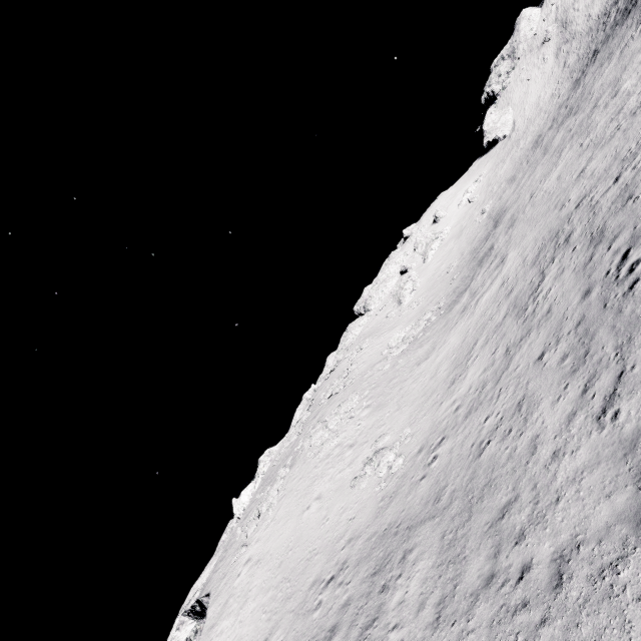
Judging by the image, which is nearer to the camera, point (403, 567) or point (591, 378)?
point (591, 378)

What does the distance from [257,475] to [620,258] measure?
46.4 meters

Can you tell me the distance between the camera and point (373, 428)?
26.0 metres

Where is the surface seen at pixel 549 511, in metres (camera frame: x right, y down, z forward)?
(5.93, 4.94, 8.30)

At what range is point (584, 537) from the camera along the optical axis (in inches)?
278

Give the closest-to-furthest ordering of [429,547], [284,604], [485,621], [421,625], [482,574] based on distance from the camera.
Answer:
1. [485,621]
2. [482,574]
3. [421,625]
4. [429,547]
5. [284,604]

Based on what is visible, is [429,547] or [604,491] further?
[429,547]

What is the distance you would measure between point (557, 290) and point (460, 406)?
7578 mm

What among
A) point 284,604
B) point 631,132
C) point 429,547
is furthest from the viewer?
point 631,132

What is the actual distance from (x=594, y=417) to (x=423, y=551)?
7.65m

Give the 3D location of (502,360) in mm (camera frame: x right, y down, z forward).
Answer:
(9412, 2048, 16594)

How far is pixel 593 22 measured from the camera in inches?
2292

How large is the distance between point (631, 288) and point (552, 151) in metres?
38.1

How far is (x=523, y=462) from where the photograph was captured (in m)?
10.4

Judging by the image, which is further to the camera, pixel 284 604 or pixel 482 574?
pixel 284 604

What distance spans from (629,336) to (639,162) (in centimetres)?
1304

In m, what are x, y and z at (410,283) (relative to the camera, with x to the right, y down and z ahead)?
(17.04, -6.95, 60.94)

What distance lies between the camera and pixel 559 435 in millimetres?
9734

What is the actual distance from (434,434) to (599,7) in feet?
283

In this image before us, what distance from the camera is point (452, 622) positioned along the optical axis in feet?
28.5

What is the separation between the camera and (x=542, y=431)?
415 inches

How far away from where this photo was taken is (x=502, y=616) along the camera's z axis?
7508 mm

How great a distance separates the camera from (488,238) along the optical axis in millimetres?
43031
